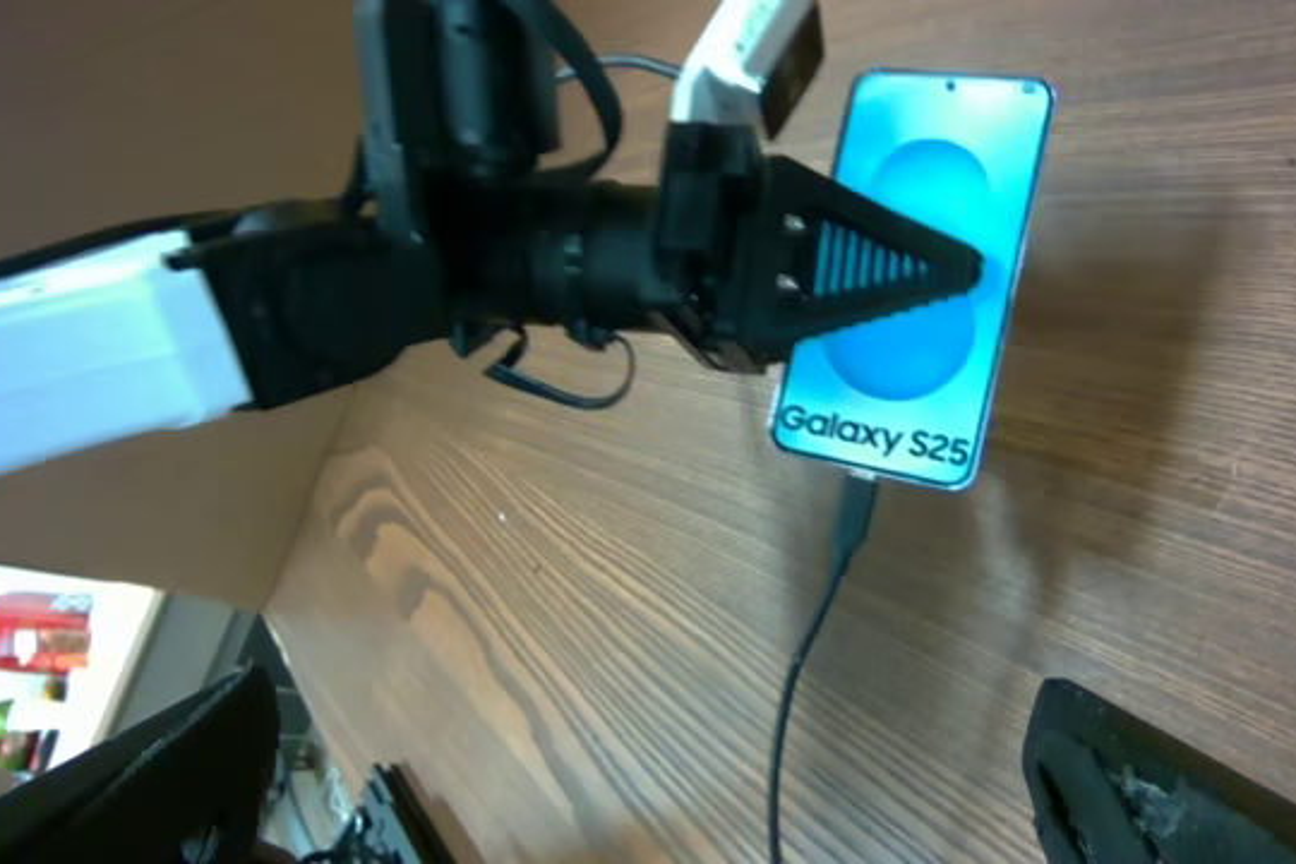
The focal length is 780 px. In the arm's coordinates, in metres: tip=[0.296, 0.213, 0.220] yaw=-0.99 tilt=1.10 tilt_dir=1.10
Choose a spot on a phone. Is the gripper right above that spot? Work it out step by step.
Phone: pixel (886, 387)
Going straight down, the gripper lands at: (1164, 775)
Error right in the picture: about -0.034 m
Error up in the picture: about 0.119 m
Picture right, in the arm's axes = (cos(yaw), sin(yaw)) = (cos(-0.99), sin(-0.99)) = (0.549, -0.836)
Picture up, in the arm's axes = (-sin(yaw), cos(yaw)) = (0.836, 0.549)
Move = error right * picture right + error up * picture up = -0.034 * (0.549, -0.836) + 0.119 * (0.836, 0.549) = (0.081, 0.094) m
Goal = tip + move = (0.296, 0.213) + (0.081, 0.094) = (0.377, 0.307) m
Distance to move = sqrt(0.081^2 + 0.094^2) = 0.124 m
Lined up (within 0.02 m)? 0.124 >= 0.02, so no
